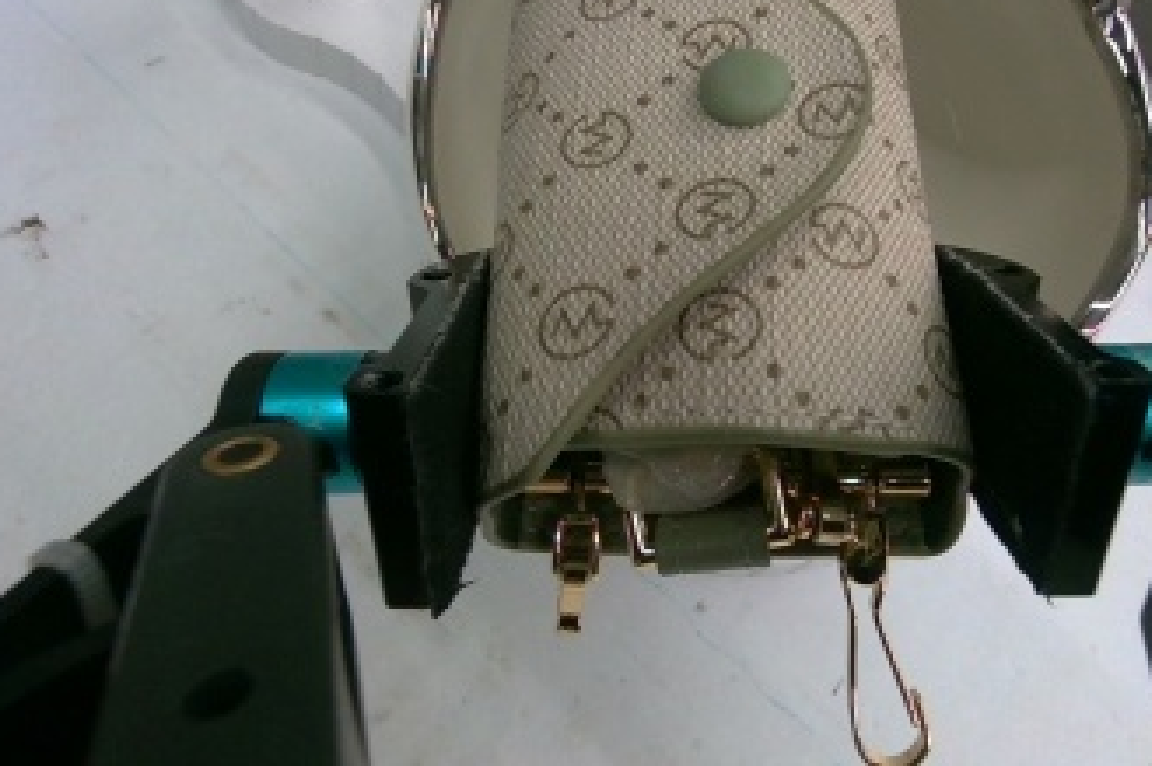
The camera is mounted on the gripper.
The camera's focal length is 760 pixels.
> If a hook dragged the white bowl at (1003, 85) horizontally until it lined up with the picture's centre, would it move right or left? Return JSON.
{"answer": "left"}
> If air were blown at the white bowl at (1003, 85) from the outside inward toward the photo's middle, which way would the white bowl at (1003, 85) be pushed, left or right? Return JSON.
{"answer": "left"}
